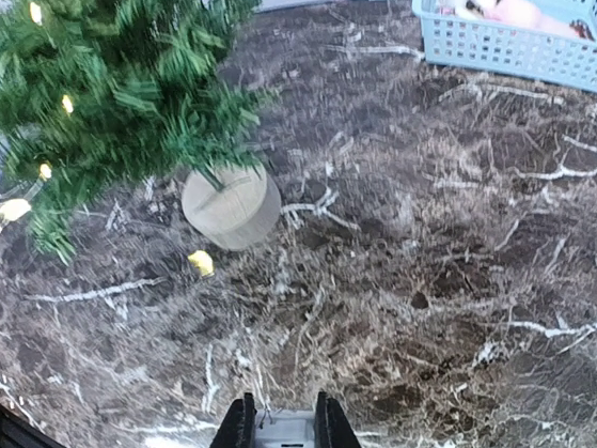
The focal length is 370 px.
Which sits in front relative to the camera, the spot at pixel x=445, y=52 or the spot at pixel x=374, y=287? Format: JSON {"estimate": "spot at pixel x=374, y=287"}
Relative to the camera, is the spot at pixel x=368, y=256 nearer than the spot at pixel x=168, y=85? Format: JSON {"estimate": false}
what is distance of the spot at pixel x=450, y=174 to the camera
Use cm. Format: JSON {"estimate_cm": 35.6}
How far is it from the spot at pixel x=109, y=313 over to the spot at pixel x=450, y=174, in cm? Format: JSON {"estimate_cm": 41.8}
What's the camera depth reading for the spot at pixel x=461, y=441, in cm? Format: JSON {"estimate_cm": 25.6}
Depth of the spot at pixel x=109, y=313 from the viewer, in cm? Format: JSON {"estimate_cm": 39.3}
